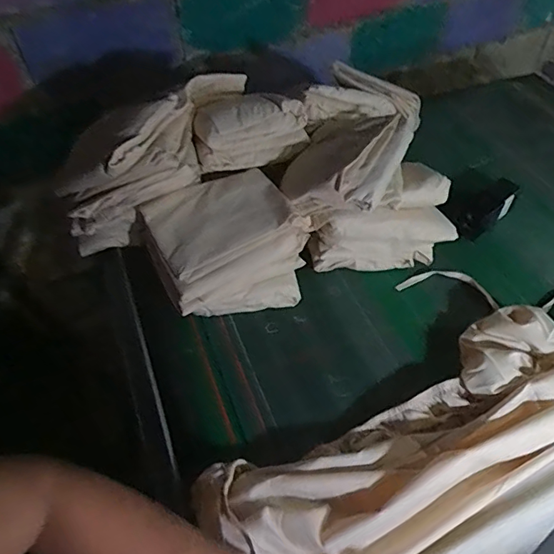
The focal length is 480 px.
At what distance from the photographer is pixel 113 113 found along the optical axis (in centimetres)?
93.8

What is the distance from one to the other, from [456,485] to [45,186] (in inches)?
47.88

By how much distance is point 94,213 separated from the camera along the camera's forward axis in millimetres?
863

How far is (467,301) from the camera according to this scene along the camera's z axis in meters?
0.846

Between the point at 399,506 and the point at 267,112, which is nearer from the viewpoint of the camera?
the point at 399,506

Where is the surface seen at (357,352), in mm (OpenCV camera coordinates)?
(132, 124, 786)

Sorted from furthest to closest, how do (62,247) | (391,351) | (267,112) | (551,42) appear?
(551,42), (62,247), (267,112), (391,351)

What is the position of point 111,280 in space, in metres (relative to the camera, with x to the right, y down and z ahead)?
(-0.553, 0.011, 1.614)

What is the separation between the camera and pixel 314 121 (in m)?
0.950

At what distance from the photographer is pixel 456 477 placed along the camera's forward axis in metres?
0.599

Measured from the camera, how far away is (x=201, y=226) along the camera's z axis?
32.63 inches

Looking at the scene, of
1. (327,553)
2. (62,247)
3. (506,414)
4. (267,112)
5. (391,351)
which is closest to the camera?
(327,553)

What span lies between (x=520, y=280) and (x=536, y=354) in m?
0.214

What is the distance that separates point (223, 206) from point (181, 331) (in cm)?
47.8

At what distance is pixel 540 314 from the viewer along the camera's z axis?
0.724 meters

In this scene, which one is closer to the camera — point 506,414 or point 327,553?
point 327,553

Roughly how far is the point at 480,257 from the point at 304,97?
462mm

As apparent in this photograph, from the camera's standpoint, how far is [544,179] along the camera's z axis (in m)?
1.021

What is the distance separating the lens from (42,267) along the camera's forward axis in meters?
1.555

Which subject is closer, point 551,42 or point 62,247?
point 62,247

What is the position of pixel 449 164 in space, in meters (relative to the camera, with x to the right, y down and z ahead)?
(0.437, -0.286, 1.225)

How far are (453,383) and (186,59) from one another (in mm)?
1281

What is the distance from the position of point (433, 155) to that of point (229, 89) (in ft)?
1.795
